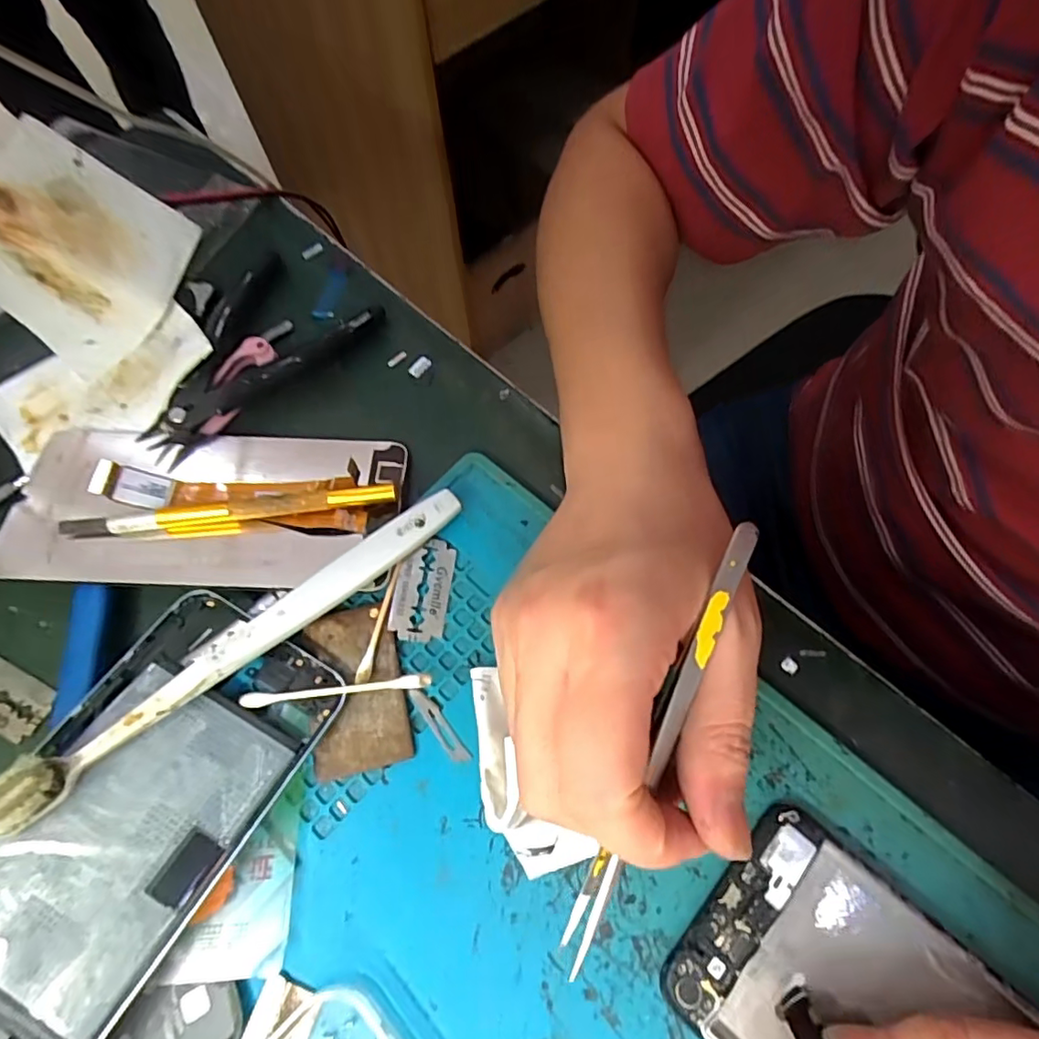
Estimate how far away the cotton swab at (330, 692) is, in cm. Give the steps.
Opposite edges: (238, 703), (431, 681)
Actual span parallel to the image plane ≈ 7.3 cm
Apparent span = √((431 − 238)² + (703 − 681)²) = 194 px
Focal length ≈ 570 px
Depth = focal length × actual span ÷ apparent span = 570 × 7.3 ÷ 194 = 21.4 cm
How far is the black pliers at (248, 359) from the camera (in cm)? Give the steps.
Opposite edges: (156, 449), (377, 305)
Actual span parallel to the image plane ≈ 12.4 cm
Apparent span = √((377 − 156)² + (449 − 305)²) = 264 px
Depth = focal length × actual span ÷ apparent span = 570 × 12.4 ÷ 264 = 26.8 cm
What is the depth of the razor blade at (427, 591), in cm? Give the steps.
Opposite edges: (434, 539), (416, 642)
Actual span parallel to the image plane ≈ 4.3 cm
Apparent span = √((434 − 416)² + (642 − 539)²) = 105 px
Depth = focal length × actual span ÷ apparent span = 570 × 4.3 ÷ 105 = 23.3 cm
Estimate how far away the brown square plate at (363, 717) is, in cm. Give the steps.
Opposite edges: (339, 611), (366, 771)
Actual span parallel to the image plane ≈ 6.3 cm
Apparent span = √((366 − 339)² + (771 − 611)²) = 162 px
Depth = focal length × actual span ÷ apparent span = 570 × 6.3 ÷ 162 = 22.2 cm
